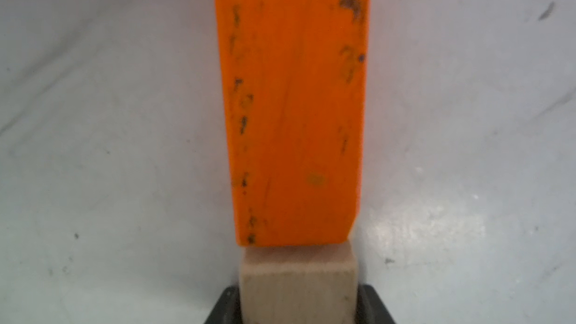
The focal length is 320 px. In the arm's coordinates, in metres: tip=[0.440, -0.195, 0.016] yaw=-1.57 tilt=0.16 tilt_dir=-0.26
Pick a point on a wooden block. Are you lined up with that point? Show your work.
Wooden block: at (296, 282)
Spot straight below the gripper: (292, 299)
Error right in the image: about 0.000 m
Error up in the image: about 0.021 m
Image right, in the arm's axes = (cos(yaw), sin(yaw)) = (cos(-1.57), sin(-1.57)) = (0.001, -1.000)
Image up, in the arm's axes = (-sin(yaw), cos(yaw)) = (1.000, 0.001)
Move = error right * image right + error up * image up = 0.000 * (0.001, -1.000) + 0.021 * (1.000, 0.001) = (0.021, 0.000) m
Target = tip + move = (0.440, -0.195) + (0.021, 0.000) = (0.461, -0.195) m
Distance to move = sqrt(0.021^2 + 0.000^2) = 0.021 m
Lined up (within 0.02 m)? 0.021 >= 0.02, so no
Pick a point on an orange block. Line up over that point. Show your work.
Orange block: at (293, 28)
Spot straight below the gripper: (292, 299)
Error right in the image: about 0.000 m
Error up in the image: about 0.075 m
Image right, in the arm's axes = (cos(yaw), sin(yaw)) = (cos(-1.57), sin(-1.57)) = (0.001, -1.000)
Image up, in the arm's axes = (-sin(yaw), cos(yaw)) = (1.000, 0.001)
Move = error right * image right + error up * image up = 0.000 * (0.001, -1.000) + 0.075 * (1.000, 0.001) = (0.075, 0.000) m
Target = tip + move = (0.440, -0.195) + (0.075, 0.000) = (0.515, -0.195) m
Distance to move = sqrt(0.075^2 + 0.000^2) = 0.075 m
Lined up before moving (within 0.02 m)? 0.075 >= 0.02, so no
